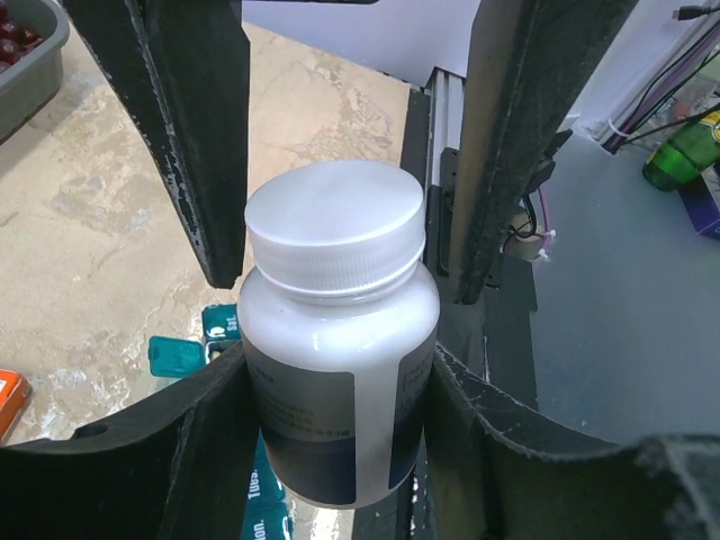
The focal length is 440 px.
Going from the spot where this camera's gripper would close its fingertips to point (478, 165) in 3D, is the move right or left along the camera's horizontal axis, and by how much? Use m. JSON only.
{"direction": "right", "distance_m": 0.030}

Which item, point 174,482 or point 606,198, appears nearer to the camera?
point 174,482

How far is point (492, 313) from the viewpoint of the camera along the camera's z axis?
1.416 feet

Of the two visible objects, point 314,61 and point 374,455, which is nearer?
point 374,455

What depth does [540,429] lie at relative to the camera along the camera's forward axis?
0.074m

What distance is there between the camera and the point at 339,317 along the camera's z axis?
0.092 meters

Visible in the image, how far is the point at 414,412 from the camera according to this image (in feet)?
0.376

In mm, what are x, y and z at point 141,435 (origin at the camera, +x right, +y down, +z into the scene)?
(-36, 26, 69)

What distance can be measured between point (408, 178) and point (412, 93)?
583 millimetres

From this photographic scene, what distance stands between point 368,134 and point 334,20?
0.225 m

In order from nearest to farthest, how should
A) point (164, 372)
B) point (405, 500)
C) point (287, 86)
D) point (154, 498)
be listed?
point (154, 498) → point (164, 372) → point (405, 500) → point (287, 86)

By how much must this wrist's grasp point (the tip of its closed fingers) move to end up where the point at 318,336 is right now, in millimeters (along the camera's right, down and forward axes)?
(-2, -11, -57)

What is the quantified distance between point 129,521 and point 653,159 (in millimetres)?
807

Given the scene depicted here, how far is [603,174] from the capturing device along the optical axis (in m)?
0.644

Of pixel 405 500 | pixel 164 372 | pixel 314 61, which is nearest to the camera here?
pixel 164 372

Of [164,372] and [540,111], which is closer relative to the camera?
[540,111]

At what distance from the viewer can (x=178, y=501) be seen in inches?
3.00

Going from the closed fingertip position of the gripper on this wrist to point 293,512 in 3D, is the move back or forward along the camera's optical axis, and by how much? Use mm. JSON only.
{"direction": "forward", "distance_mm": 143}

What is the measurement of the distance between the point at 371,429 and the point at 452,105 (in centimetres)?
61.3

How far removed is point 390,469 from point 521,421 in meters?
0.055

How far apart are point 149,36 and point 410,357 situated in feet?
0.261

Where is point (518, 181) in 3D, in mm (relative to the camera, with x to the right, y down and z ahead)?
(29, -18, 85)

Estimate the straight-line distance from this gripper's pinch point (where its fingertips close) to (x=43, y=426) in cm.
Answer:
24.5

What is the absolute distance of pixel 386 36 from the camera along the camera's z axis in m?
0.650

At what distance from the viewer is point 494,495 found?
2.49 inches

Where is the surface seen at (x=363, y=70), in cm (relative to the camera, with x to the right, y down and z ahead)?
(-0.5, -28.9, 62.1)

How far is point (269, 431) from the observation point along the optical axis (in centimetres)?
11.6
